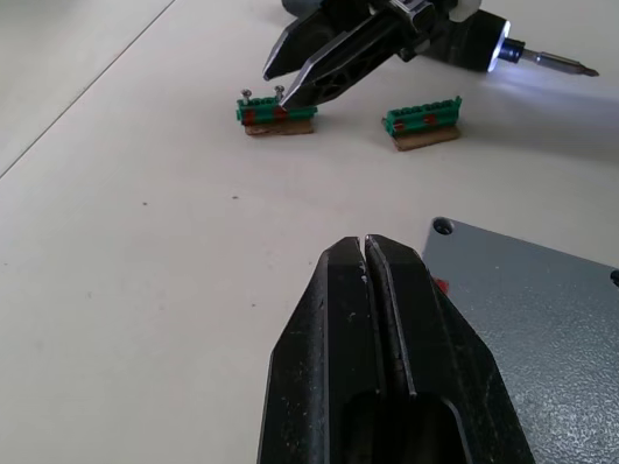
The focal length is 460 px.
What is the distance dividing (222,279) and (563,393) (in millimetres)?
146

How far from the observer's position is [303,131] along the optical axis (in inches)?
11.01

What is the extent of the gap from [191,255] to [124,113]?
0.404 feet

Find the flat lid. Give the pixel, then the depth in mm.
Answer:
(551, 335), 144 mm

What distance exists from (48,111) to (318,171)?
179mm

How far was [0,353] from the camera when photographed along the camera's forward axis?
0.635 feet

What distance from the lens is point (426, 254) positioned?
0.16m

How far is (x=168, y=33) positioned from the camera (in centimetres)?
34.9

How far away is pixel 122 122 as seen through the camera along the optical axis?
284 mm

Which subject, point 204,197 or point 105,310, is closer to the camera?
point 105,310

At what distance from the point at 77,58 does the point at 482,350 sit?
353 mm

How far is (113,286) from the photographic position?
0.704 ft

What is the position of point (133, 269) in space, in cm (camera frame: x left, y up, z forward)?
(8.3, -1.8, 22.0)

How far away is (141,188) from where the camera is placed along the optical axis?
25.2cm

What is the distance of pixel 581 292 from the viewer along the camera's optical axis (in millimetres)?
155

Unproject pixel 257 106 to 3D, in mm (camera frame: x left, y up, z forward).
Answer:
(31, 74, 269)

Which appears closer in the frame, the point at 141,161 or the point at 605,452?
the point at 605,452

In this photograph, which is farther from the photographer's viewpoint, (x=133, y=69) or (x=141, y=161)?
(x=133, y=69)
